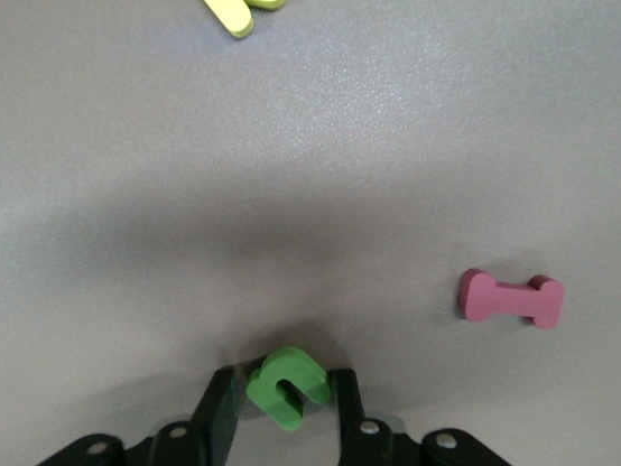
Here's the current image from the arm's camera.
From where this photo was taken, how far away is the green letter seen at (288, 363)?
About 14.5 cm from the camera.
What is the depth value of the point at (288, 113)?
The camera is 13.9 cm from the point at (288, 113).
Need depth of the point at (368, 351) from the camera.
Around 15.2 cm.
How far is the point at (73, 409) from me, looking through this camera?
I'd say 15.6 cm.
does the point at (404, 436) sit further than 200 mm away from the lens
No
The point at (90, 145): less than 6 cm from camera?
No
